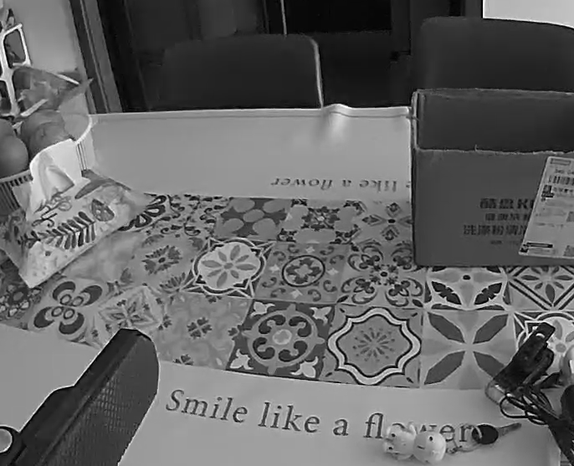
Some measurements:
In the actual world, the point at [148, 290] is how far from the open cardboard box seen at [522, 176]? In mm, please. 441
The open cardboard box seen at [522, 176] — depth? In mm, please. 464
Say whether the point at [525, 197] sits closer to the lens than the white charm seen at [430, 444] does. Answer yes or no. no
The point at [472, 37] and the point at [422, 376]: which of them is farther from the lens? point at [472, 37]
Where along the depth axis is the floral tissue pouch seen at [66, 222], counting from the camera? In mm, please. 650
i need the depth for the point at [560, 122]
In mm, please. 559
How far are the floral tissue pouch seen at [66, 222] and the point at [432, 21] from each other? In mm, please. 824
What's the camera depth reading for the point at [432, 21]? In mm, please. 999
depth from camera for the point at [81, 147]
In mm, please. 829
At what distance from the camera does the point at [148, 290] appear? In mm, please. 608
